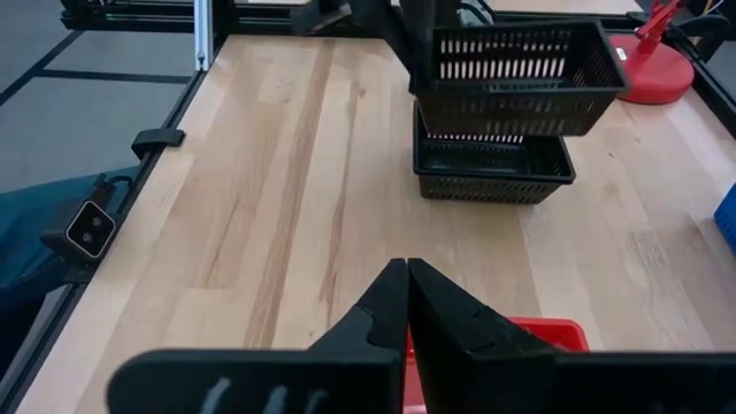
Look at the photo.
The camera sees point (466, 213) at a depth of 39.6 cm.
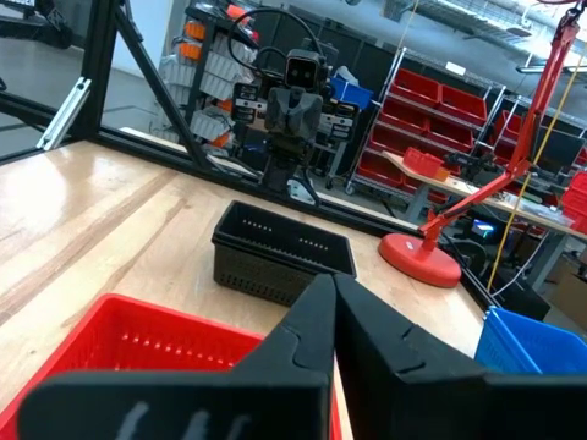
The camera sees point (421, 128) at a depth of 392.9 cm.
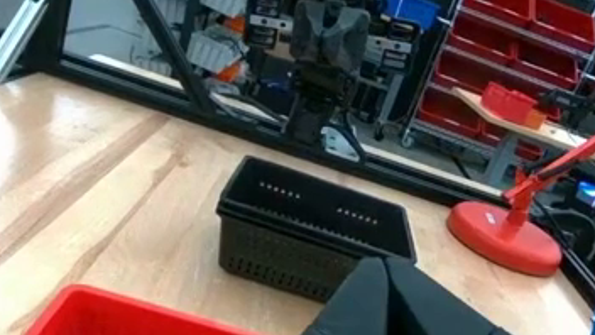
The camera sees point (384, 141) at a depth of 384.2 cm.
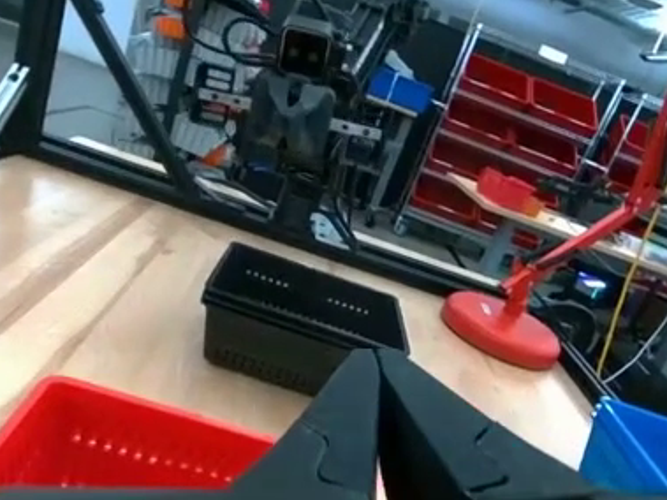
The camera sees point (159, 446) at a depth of 24.6 cm.
